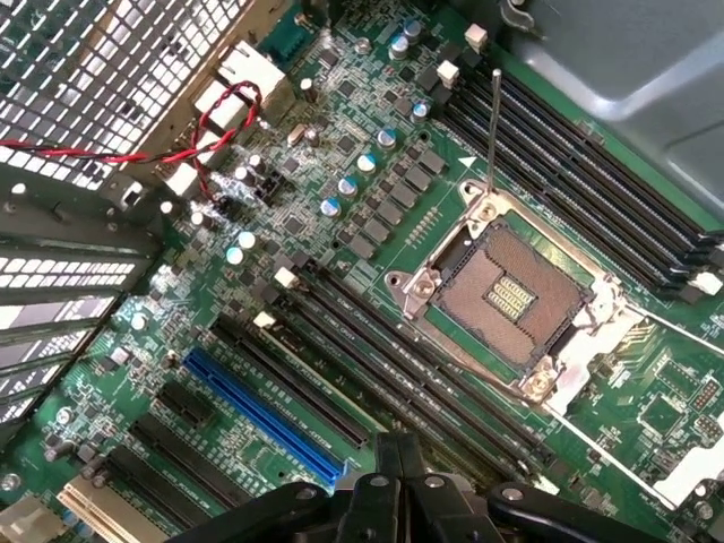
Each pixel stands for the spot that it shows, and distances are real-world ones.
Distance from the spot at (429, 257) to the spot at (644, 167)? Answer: ~11.2 cm
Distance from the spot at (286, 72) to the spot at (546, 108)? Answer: ~12.5 cm
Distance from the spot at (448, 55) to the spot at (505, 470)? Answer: ~19.6 cm
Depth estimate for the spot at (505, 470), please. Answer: About 20.7 cm from the camera.
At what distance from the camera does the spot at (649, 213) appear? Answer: Its depth is about 21.0 cm.
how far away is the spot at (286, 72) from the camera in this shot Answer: Maybe 21.4 cm.
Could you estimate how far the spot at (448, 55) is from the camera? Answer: Roughly 20.8 cm from the viewpoint.
